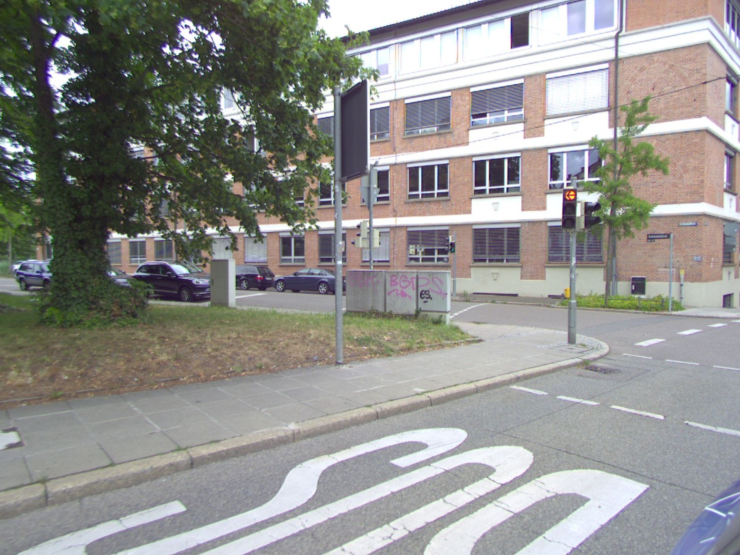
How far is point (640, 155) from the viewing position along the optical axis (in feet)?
65.1

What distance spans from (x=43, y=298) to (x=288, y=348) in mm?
4646

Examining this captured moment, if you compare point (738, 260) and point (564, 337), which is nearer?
point (564, 337)

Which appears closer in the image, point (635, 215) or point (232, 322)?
point (232, 322)

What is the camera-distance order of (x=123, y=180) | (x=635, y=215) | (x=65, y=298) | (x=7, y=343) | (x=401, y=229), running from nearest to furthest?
(x=7, y=343), (x=65, y=298), (x=123, y=180), (x=635, y=215), (x=401, y=229)

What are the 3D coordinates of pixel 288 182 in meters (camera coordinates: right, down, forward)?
(-1.73, -1.92, 9.82)

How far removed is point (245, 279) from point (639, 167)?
20.4 meters

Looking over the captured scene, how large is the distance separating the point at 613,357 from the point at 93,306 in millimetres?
9425

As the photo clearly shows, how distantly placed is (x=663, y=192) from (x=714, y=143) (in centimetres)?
297

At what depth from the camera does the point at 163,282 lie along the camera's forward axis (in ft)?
67.9

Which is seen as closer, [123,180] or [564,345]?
[123,180]

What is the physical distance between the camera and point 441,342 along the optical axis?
9.32m

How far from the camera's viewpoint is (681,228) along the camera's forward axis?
22.7m

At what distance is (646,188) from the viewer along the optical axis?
23234mm

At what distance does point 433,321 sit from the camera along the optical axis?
11.6 metres

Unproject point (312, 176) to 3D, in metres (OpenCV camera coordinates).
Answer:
(-1.11, -1.85, 8.98)

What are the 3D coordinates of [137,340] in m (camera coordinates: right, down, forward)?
(-3.36, 0.87, 6.63)

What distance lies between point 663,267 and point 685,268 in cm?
82

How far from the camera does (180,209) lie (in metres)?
13.3

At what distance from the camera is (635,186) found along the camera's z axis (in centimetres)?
2343

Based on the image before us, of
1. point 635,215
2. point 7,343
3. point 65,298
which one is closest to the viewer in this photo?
point 7,343

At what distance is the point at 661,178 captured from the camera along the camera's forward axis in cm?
2296

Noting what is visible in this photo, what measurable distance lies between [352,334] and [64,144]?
5.67 metres
